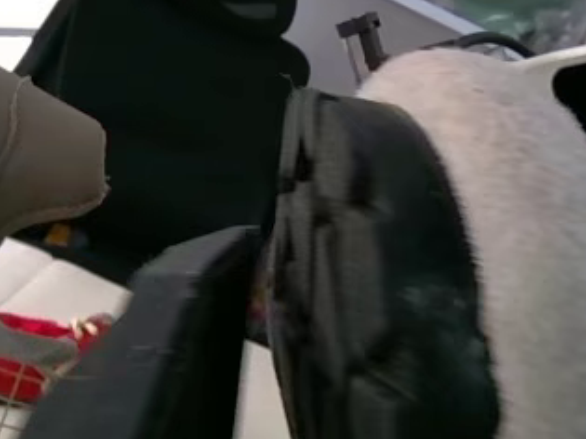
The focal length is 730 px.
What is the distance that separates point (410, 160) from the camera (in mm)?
73

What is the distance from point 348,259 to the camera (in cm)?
7.2

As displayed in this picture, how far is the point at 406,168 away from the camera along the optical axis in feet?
0.238

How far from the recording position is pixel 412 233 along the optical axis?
69 millimetres

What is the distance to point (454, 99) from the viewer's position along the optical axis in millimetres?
79

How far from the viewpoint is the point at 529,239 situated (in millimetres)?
64

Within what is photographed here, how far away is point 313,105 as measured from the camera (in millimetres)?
92

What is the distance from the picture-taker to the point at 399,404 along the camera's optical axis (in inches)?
2.52

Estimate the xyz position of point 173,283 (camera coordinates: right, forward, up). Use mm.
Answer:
(-13, 82, -7)

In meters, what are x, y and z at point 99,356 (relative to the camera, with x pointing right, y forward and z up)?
(-0.018, 0.073, -0.013)

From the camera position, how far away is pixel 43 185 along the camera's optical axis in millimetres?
233

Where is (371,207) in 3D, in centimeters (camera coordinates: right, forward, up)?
(0.8, 7.1, 0.1)

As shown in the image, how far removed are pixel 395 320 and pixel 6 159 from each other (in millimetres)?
187
